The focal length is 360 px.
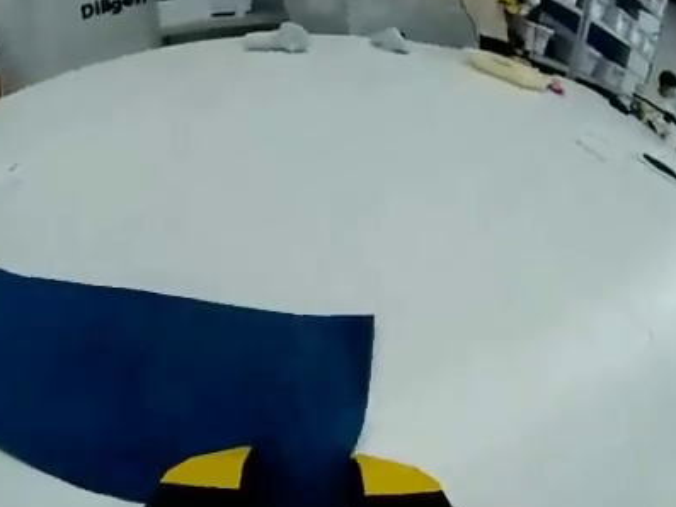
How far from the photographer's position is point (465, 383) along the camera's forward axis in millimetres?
145

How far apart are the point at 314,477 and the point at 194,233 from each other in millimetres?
150

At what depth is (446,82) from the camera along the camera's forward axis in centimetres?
52.8

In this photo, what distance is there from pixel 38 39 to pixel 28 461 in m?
2.742

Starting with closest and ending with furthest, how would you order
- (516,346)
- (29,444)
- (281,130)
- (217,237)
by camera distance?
1. (29,444)
2. (516,346)
3. (217,237)
4. (281,130)

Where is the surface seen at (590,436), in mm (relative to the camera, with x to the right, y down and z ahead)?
(126, 82, 126)

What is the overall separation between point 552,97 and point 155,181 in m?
0.806

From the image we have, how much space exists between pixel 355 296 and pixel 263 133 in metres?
0.198

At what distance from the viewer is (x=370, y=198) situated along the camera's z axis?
240 mm

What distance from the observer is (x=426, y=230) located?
0.221 m

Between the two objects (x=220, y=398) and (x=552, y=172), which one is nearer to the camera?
(x=220, y=398)

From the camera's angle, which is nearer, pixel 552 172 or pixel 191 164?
pixel 191 164

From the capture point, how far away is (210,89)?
40.8 centimetres

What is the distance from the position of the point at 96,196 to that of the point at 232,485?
0.780 ft

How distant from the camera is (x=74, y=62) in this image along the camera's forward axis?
167.5 cm

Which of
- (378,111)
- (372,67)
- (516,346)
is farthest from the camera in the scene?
(372,67)

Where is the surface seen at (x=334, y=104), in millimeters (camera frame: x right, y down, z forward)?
(0, -165, 375)

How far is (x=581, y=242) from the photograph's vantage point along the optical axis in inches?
9.41

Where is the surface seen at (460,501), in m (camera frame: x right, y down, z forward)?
(0.049, 0.090, 0.106)

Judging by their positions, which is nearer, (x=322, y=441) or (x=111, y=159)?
(x=322, y=441)

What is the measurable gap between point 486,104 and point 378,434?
491mm

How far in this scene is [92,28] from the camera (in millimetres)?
1601

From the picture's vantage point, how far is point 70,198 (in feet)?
0.727
